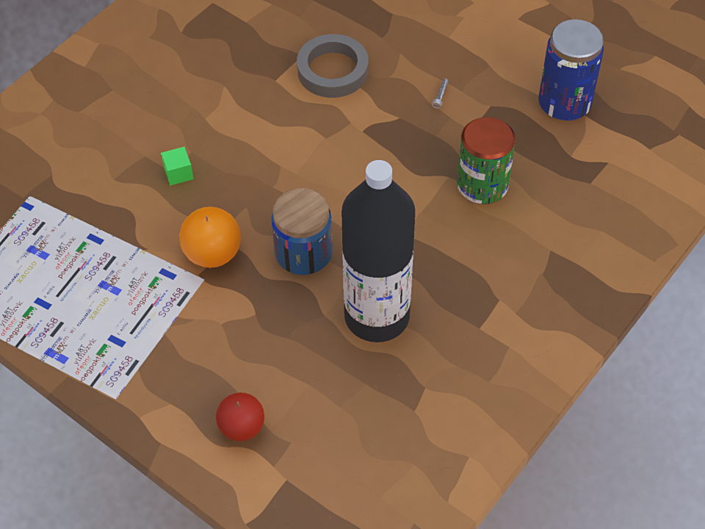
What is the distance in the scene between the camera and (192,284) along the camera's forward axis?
1.750 metres

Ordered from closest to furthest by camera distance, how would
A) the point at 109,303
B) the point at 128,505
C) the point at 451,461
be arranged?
the point at 451,461 < the point at 109,303 < the point at 128,505

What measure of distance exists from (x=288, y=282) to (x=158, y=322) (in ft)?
0.602

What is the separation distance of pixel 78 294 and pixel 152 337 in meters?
0.126

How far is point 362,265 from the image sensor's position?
1.554m

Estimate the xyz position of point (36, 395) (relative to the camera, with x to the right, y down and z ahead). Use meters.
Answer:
(-0.622, 0.258, 2.524)

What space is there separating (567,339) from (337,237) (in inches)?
13.66

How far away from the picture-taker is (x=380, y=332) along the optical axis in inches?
65.98

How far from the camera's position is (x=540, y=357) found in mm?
1682

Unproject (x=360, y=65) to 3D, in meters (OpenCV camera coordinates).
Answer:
(0.012, -0.301, 1.940)

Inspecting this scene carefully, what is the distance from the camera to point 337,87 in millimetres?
1918

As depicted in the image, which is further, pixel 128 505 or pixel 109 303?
pixel 128 505

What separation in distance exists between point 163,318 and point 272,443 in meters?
0.239

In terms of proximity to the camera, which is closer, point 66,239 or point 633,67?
point 66,239

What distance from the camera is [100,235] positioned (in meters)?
1.797

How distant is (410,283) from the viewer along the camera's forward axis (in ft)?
5.346

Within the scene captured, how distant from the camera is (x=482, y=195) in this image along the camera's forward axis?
180.0 centimetres

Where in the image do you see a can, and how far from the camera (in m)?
(485, 160), 1.735 m
